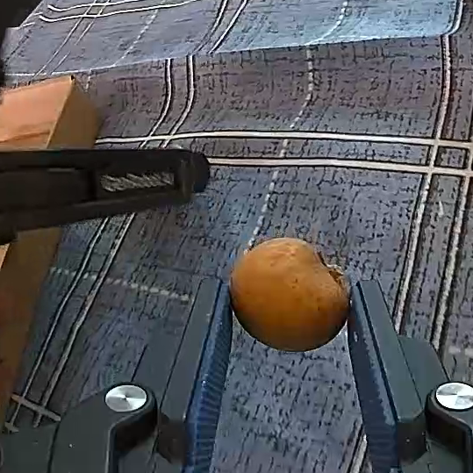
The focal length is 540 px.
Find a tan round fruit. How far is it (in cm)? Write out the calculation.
Position in the image: (288, 298)
Edges: (250, 333), (323, 260)
Size in pixels = sqrt((323 - 250)^2 + (333 - 260)^2) = 103 px
Real size ≈ 2.2 cm
Depth = focal length * real size / size in pixels = 540 * 2.2 / 103 = 11.5 cm
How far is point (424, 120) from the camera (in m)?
0.23
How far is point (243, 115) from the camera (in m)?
0.28
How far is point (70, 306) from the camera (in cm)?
23.4
